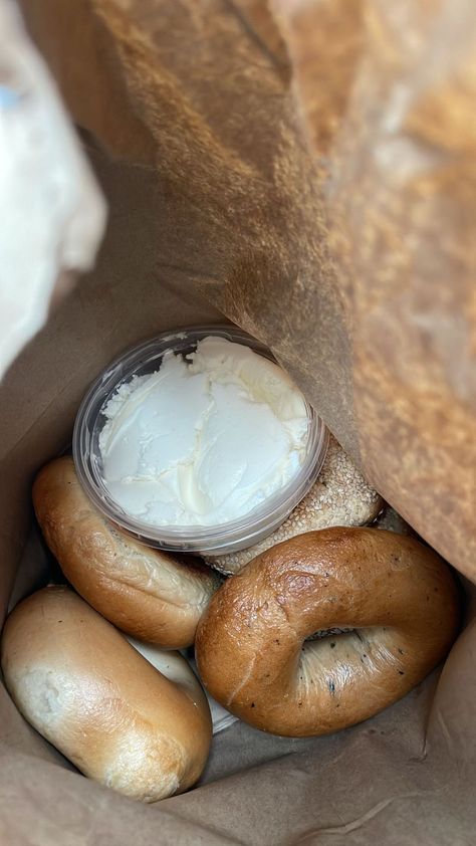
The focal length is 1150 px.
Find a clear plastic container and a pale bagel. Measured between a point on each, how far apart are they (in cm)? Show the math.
Clear plastic container: pixel (177, 533), depth ≈ 50.7 cm
Pale bagel: pixel (120, 566), depth ≈ 49.3 cm
Offset in the image plane ≈ 2.7 cm
Depth offset = 50.7 − 49.3 = 1.4 cm
Distance = √(offset in the image plane² + depth offset²) = √(2.7² + 1.4²) = 3.0 cm
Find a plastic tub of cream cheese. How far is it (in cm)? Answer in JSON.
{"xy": [197, 442], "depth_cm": 52.2}
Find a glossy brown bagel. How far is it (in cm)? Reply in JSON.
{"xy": [326, 600], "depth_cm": 46.9}
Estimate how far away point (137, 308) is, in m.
0.505
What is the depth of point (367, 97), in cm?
30.9
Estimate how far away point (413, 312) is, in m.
0.324
